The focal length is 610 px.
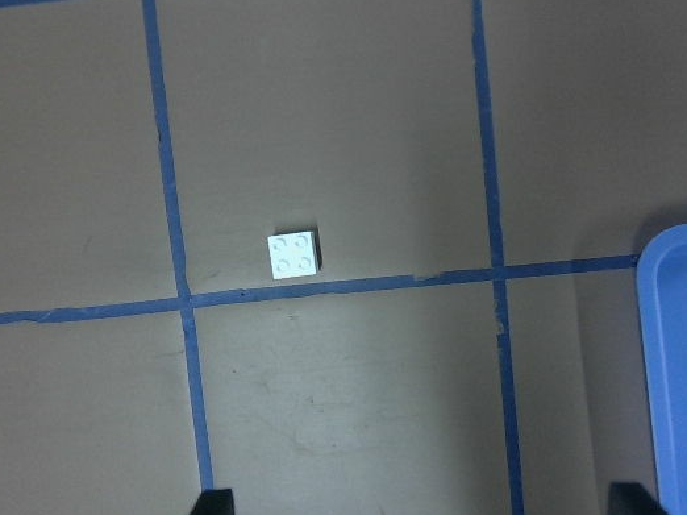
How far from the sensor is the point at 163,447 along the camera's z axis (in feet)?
1.588

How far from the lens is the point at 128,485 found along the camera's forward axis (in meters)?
0.487

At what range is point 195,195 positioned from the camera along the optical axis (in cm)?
47.3

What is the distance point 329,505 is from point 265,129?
296mm

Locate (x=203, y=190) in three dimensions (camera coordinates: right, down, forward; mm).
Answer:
(-106, -51, 472)

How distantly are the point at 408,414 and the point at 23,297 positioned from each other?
314mm

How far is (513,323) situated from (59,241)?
13.98 inches

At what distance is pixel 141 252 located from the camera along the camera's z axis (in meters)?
0.478

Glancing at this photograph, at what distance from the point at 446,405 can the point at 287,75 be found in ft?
0.911

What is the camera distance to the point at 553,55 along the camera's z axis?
0.449m

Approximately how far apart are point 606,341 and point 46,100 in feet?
1.518

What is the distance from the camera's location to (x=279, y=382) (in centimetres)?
47.5

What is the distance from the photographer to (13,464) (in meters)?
0.493

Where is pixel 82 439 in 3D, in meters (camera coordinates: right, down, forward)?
(-0.207, 0.144, 0.488)

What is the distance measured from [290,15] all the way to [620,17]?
0.242 m

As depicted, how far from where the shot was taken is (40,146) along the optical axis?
1.574ft

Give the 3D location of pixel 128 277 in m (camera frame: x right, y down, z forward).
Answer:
(-0.166, 0.016, 0.480)

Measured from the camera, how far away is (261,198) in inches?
18.48
